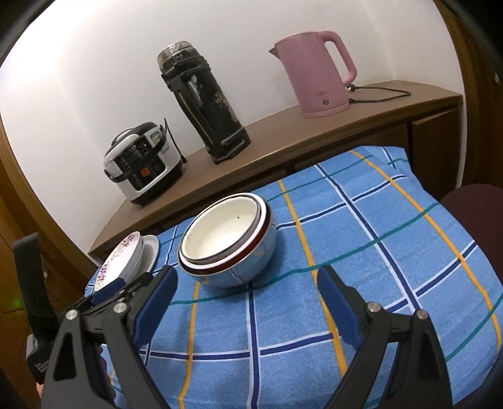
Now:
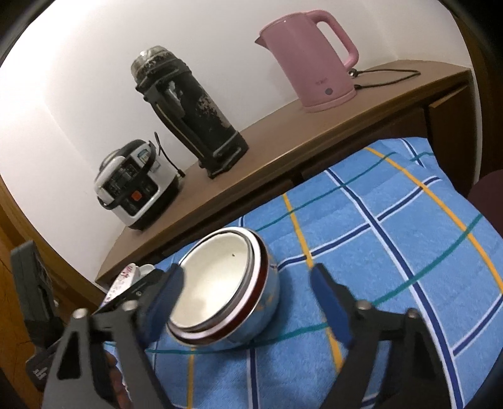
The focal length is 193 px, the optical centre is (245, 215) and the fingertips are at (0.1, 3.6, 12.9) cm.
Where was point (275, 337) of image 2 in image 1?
[270, 280]
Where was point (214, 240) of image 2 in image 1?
[226, 203]
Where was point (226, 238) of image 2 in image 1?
[237, 201]
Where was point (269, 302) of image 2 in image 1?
[267, 249]
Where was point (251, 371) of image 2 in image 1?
[250, 309]
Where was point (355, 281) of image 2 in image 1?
[333, 240]
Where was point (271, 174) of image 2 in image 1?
[269, 164]
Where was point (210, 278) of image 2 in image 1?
[216, 233]
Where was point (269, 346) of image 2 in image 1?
[265, 287]
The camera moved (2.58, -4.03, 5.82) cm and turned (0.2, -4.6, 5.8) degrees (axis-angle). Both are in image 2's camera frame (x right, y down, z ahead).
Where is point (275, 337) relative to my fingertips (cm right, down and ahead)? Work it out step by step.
In image 1: (270, 280)
Lens distortion: too large to triangulate
Depth by eye ≈ 14.8 cm
Right of the camera ≈ 2.7 cm
Down from the camera ≈ 11.0 cm
Offset = (right, down, depth) - fingertips = (2.7, 11.0, 14.8) - (0.1, 3.6, 12.9) = (2.6, 7.4, 1.9) cm
If I closed now, would that point be between the fingertips? no
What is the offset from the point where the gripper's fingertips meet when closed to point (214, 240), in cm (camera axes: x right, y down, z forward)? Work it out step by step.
In image 1: (226, 203)
Lens distortion: small
Corrected for the turn = (226, 203) rotated by (-0.2, 4.6, -5.8) degrees = (240, 205)
Parallax in y = 205 - 240 = -35 px
Pixels from centre = 205 - 215 = -10 px
Depth = (focal length * move down - pixels from centre * move ahead) / parallax = (193 * (-4.03) - (-10) * 5.82) / (-35) = (-777.79 - (-58.2)) / (-35) = -719.59 / (-35) = 20.6 cm
Right of the camera = (x - centre x) * depth / focal length = (214 - 245) * 20.6 / 193 = -3.3 cm
Down from the camera = (y - centre y) * depth / focal length = (240 - 215) * 20.6 / 193 = 2.7 cm
Offset = (right, down, depth) - fingertips = (-3.3, 2.7, 20.6) - (0.1, 3.6, 12.9) = (-3.4, -0.9, 7.7) cm
If I closed now, would that point be between the fingertips? no
